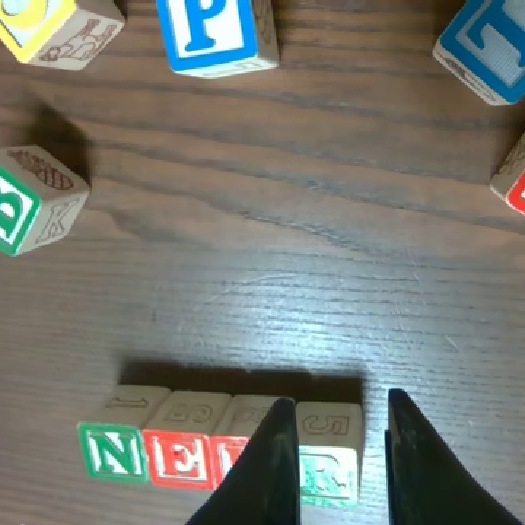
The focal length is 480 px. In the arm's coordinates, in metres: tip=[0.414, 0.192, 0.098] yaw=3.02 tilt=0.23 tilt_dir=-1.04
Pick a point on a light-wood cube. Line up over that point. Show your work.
Light-wood cube: at (56, 34)
Spot straight below the gripper: (365, 283)
Error right in the image ≈ -0.102 m
Error up in the image ≈ 0.091 m
Image right, in the arm's axes = (cos(yaw), sin(yaw)) = (cos(3.02), sin(3.02)) = (-0.993, 0.121)
Image up, in the arm's axes = (-sin(yaw), cos(yaw)) = (-0.121, -0.993)
Move = error right × image right + error up × image up = -0.102 × (-0.993, 0.121) + 0.091 × (-0.121, -0.993) = (0.090, -0.103) m
Target = tip + move = (0.414, 0.192) + (0.090, -0.103) = (0.504, 0.089) m
Length of the move = √(0.090² + (-0.103)²) = 0.137 m
Already lined up (within 0.02 m)? 0.137 ≥ 0.02, so no
